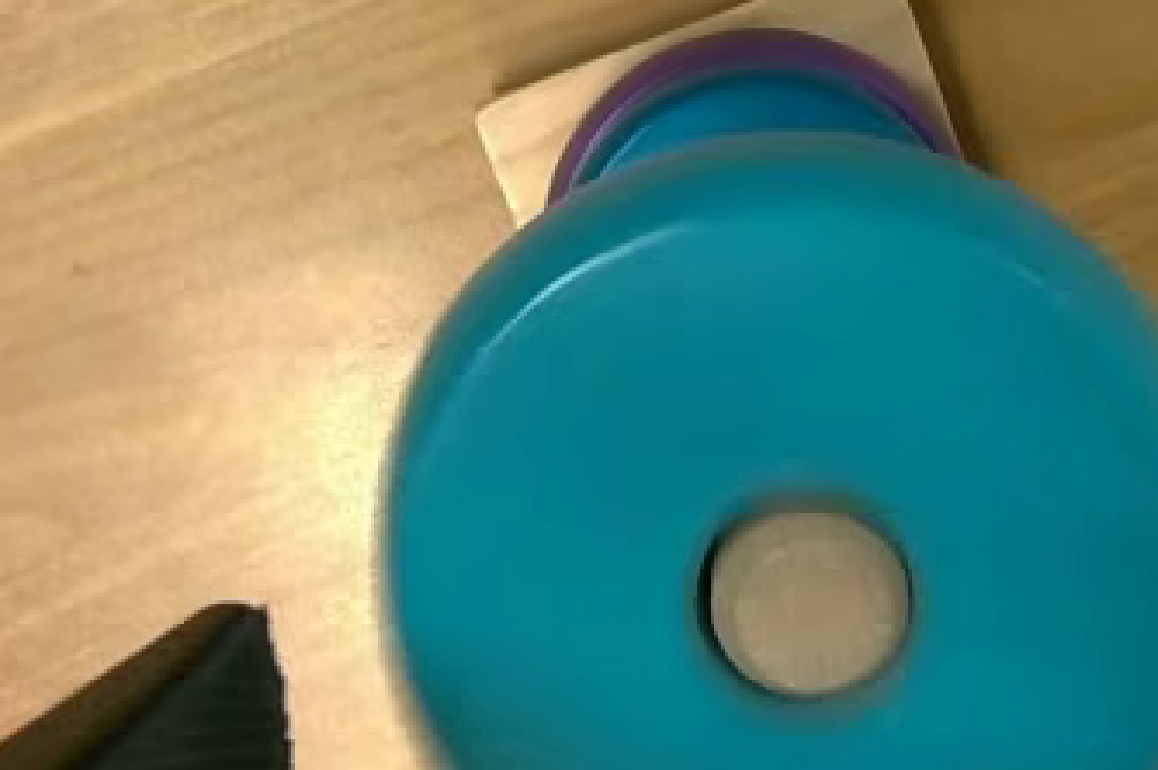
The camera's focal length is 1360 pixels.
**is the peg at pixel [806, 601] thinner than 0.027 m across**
Yes

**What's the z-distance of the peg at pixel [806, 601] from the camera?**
9.9 cm

